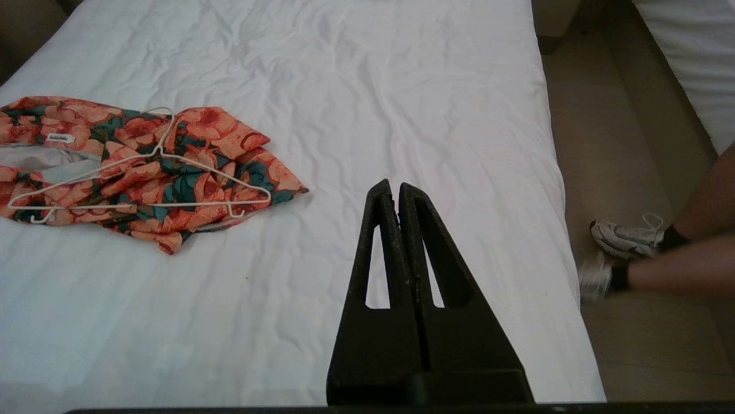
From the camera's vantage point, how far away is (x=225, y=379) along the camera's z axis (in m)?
0.488

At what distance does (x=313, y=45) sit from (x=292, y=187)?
16.52 inches

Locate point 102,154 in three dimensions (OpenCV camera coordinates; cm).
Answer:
(-47.6, -9.5, 64.7)

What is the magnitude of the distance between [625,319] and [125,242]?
1439 millimetres

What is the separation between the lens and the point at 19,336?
513 millimetres

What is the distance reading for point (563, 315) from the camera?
1.777 ft

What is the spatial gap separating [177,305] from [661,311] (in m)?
1.466

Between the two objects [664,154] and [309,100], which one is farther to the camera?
[664,154]

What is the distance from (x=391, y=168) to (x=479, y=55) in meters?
0.393

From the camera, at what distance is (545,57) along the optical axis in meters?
1.847

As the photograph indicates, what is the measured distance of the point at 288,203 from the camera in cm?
62.7

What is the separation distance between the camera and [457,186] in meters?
0.649

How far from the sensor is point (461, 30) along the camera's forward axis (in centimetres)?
88.9

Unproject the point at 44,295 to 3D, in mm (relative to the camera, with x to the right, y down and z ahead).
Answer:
(-486, 130, 542)

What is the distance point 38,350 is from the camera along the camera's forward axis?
1.653 feet

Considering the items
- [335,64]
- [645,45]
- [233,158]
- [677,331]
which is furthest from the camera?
[645,45]

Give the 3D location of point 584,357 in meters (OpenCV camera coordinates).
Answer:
(0.305, 0.212, 0.515)

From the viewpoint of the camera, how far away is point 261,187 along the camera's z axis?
2.082 ft

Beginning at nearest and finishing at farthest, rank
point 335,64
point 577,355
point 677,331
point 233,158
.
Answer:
point 577,355 < point 233,158 < point 335,64 < point 677,331

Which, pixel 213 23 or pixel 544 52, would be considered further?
pixel 544 52

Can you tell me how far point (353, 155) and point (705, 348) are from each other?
131.6 cm

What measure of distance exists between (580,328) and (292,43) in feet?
2.691

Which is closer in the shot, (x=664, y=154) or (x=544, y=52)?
(x=664, y=154)
